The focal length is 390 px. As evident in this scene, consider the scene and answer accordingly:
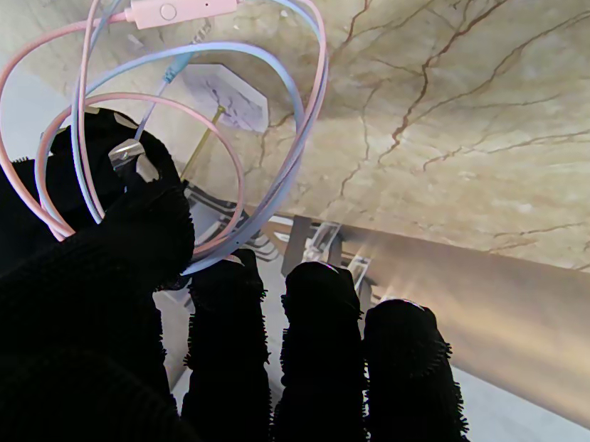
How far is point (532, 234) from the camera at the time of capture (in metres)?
0.39

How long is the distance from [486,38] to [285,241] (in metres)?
0.61

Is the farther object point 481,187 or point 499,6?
point 481,187

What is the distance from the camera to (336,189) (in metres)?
0.50

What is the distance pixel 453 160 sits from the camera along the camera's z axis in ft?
1.08

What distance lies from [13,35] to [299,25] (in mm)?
519

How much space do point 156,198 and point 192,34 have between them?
288 mm

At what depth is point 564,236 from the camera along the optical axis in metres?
0.36

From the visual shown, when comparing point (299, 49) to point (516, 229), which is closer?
point (299, 49)

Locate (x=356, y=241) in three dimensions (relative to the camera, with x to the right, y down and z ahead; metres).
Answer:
(0.095, 0.033, 0.645)

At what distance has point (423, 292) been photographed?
0.53 meters

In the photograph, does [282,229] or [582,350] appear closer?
[582,350]

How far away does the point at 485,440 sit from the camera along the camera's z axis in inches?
16.52

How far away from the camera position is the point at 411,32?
0.23 metres

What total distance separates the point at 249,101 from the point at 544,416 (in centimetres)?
40.9

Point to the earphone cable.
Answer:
[292, 89]

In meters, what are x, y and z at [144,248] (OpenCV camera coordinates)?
(-0.030, 0.005, 0.073)

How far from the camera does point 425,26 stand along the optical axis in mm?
221
